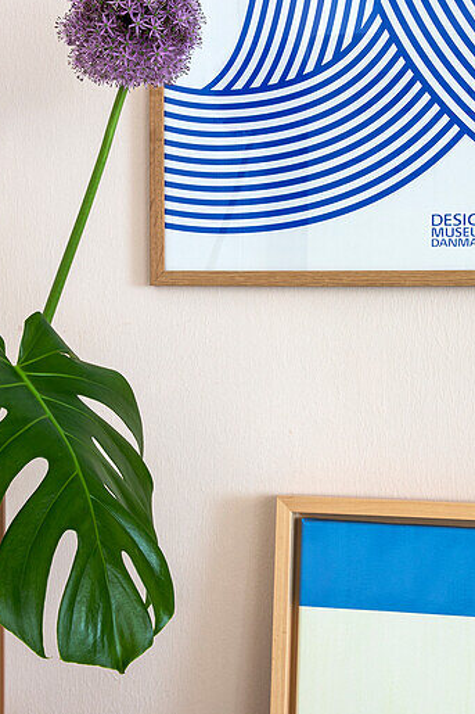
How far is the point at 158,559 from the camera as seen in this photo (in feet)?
3.43

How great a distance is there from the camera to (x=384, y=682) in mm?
1261

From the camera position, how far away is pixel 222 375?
1.37m

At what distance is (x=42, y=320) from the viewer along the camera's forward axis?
1.13 m

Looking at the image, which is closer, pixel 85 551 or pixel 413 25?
pixel 85 551

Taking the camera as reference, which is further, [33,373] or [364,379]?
[364,379]

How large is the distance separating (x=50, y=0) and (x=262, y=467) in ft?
1.84

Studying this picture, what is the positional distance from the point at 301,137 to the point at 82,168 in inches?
9.8

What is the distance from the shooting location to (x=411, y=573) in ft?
4.15

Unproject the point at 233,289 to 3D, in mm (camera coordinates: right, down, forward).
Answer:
(-5, -71, 1366)

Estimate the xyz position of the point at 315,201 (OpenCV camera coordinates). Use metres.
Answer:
(0.08, -0.16, 1.32)

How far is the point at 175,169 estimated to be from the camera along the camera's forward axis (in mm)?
1365

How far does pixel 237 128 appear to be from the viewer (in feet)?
4.40

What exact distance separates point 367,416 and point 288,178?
0.25 m

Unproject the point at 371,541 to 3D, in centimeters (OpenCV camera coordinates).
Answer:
(13, 18, 128)

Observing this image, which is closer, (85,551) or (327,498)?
(85,551)

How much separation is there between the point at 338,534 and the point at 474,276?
0.28 m

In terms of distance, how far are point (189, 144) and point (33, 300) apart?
0.82 feet

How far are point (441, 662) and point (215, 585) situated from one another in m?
0.26

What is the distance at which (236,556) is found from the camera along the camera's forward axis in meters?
1.37

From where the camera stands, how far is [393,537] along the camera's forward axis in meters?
1.27
